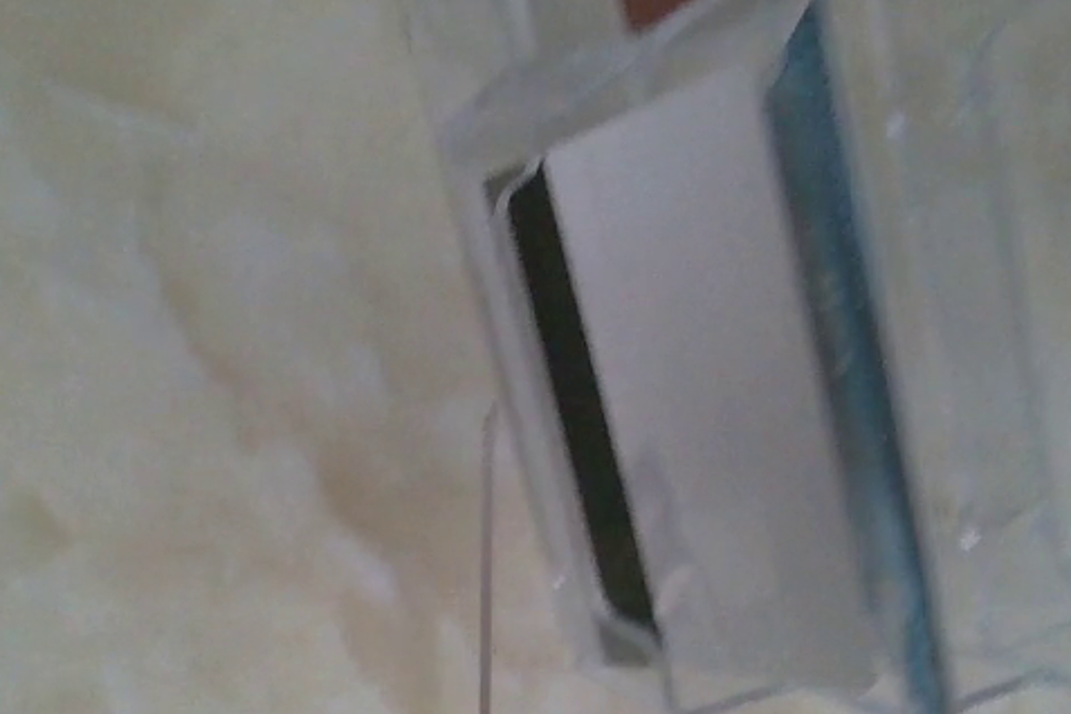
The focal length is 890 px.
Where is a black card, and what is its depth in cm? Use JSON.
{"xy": [578, 400], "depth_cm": 14.2}
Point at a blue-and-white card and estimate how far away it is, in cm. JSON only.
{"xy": [728, 378], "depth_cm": 12.4}
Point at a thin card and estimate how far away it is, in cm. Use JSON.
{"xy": [486, 602], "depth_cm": 15.9}
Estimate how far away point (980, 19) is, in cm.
17.0
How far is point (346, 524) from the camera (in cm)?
15.2
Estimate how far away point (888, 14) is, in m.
0.165
